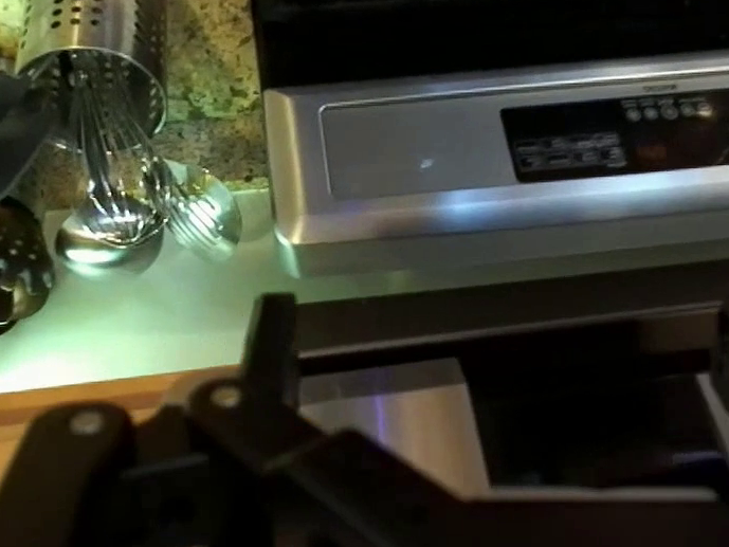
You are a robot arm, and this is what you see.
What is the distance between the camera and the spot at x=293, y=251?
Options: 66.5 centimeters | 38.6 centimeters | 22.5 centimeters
66.5 centimeters

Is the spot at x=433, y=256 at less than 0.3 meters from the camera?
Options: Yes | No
No

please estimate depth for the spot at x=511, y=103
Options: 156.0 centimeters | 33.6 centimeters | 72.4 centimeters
72.4 centimeters

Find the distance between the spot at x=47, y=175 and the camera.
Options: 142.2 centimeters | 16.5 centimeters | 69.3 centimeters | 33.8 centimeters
69.3 centimeters

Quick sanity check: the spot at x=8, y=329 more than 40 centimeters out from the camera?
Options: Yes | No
Yes

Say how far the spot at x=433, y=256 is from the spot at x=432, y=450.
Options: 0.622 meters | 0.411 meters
0.411 meters

